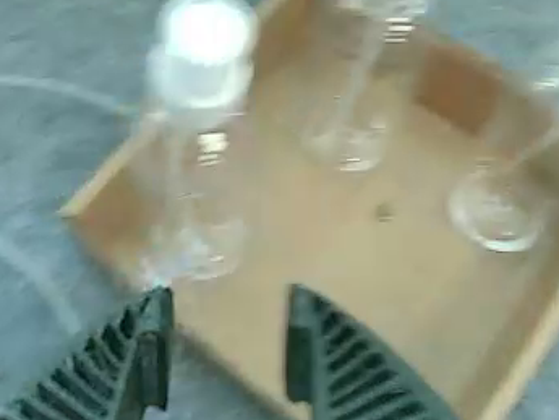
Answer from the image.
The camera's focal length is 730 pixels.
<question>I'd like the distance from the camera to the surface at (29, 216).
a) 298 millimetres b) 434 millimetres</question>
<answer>a)</answer>
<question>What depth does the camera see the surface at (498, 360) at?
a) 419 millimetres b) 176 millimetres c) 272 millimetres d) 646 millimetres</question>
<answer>c)</answer>
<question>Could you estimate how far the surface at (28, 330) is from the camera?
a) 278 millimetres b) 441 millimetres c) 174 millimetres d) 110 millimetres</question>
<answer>a)</answer>
